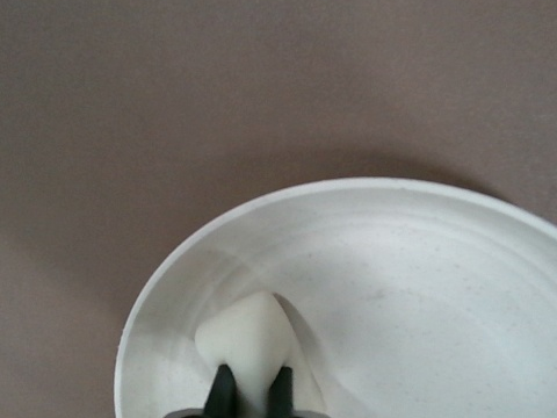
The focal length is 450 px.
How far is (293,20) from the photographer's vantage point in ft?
0.491

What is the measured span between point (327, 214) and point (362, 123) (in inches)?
1.27

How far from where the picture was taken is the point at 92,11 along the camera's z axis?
0.545 feet

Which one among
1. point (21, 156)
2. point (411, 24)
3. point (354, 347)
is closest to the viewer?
point (411, 24)

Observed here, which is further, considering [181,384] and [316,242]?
[181,384]

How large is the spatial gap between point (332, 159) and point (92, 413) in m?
0.166

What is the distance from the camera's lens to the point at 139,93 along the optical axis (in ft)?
0.551

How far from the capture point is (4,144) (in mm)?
187

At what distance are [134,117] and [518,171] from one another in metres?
0.135

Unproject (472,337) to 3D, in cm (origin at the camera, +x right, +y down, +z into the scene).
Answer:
(6.8, 4.5, 15.3)

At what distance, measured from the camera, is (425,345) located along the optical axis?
157mm

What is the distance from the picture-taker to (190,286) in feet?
0.546

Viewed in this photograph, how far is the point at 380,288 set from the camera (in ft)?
0.515

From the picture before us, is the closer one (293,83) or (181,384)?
(293,83)

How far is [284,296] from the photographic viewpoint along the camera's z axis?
16.7cm

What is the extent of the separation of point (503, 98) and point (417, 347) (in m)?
0.088

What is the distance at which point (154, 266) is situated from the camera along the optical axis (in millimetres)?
183

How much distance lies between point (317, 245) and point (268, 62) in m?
0.064

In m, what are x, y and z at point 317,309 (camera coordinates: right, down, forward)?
(0.014, 0.037, 0.165)

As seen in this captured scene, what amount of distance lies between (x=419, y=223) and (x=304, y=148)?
0.152 ft

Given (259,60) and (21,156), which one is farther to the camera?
(21,156)

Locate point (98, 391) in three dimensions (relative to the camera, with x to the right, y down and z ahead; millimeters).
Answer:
(-84, 85, 204)

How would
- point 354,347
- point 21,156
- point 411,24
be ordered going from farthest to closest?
point 21,156
point 354,347
point 411,24
